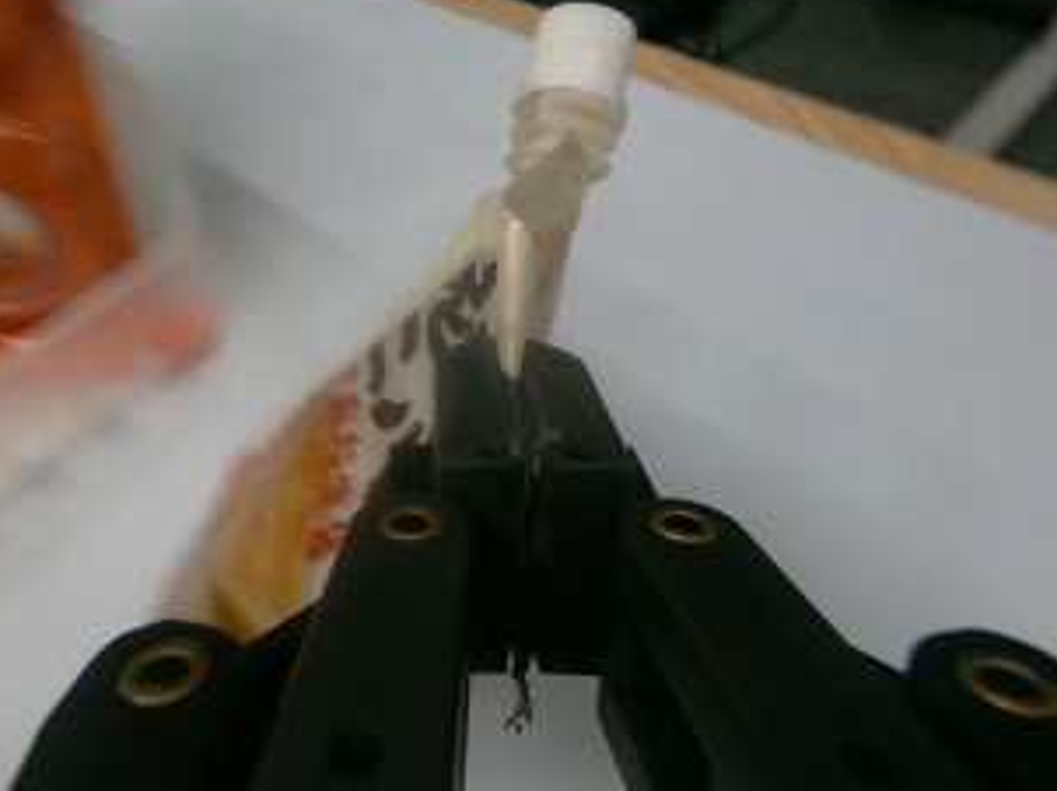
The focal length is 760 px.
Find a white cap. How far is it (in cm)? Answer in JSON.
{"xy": [582, 33], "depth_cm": 12.2}
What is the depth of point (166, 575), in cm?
21.1
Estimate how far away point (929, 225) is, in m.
0.257
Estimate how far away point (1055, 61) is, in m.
1.224
